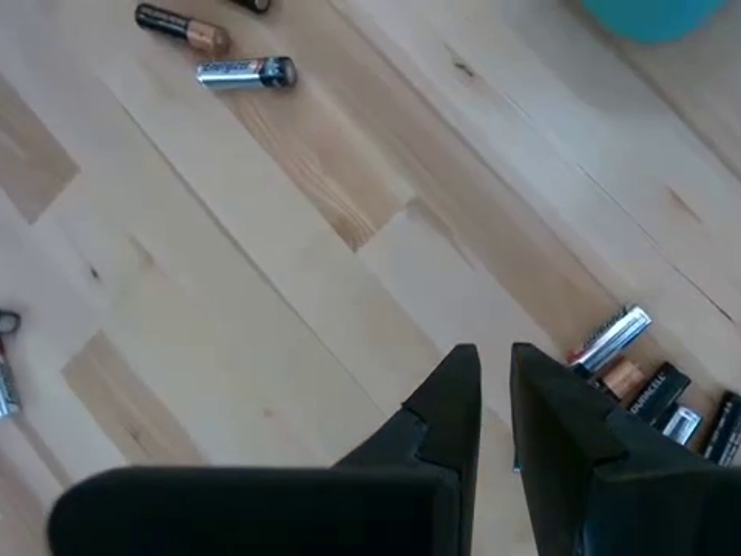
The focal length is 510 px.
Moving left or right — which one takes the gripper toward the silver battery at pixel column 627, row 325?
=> right
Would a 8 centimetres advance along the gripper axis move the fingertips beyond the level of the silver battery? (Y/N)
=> N
